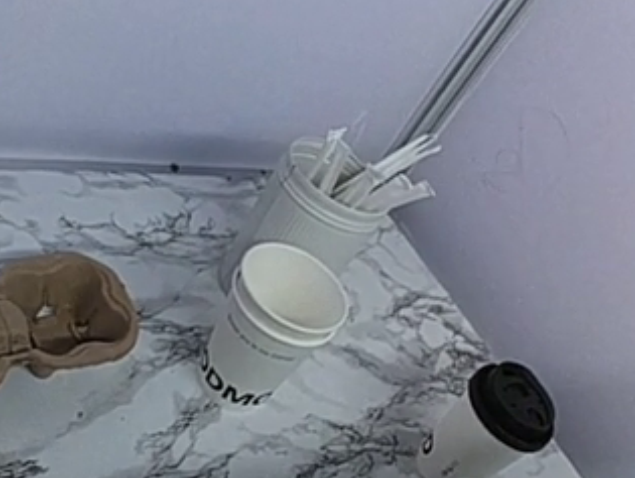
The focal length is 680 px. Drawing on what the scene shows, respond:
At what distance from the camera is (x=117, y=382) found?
1.689ft

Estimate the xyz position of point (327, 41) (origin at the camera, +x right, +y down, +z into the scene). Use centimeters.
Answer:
(1.0, -22.9, 76.9)

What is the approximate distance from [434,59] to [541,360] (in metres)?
0.422

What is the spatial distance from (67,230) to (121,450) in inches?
9.12

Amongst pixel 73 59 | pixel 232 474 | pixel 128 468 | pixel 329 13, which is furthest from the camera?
pixel 329 13

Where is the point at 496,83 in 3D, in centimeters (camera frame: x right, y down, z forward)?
(24.2, -21.4, 89.3)

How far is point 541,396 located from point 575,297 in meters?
0.273

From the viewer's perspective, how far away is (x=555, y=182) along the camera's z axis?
0.824 m

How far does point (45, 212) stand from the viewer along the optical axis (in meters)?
0.612

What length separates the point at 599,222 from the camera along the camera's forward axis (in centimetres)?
77.6

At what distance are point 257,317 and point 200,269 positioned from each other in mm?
199

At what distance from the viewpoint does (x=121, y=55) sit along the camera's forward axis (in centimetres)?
64.5

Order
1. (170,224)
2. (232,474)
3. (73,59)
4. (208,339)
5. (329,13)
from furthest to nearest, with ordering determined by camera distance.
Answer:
(329,13)
(170,224)
(73,59)
(208,339)
(232,474)

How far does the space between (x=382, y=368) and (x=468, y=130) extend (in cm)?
40.3

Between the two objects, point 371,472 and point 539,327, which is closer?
point 371,472

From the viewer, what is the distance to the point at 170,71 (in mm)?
691

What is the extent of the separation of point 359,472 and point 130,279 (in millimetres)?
269

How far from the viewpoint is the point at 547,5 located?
0.827 metres

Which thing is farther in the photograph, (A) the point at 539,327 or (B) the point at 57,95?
(A) the point at 539,327

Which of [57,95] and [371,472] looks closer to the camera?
[371,472]

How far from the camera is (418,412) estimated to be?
0.660 metres

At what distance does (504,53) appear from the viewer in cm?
88.0

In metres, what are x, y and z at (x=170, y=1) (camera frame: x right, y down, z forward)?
(-0.143, -0.231, 0.625)
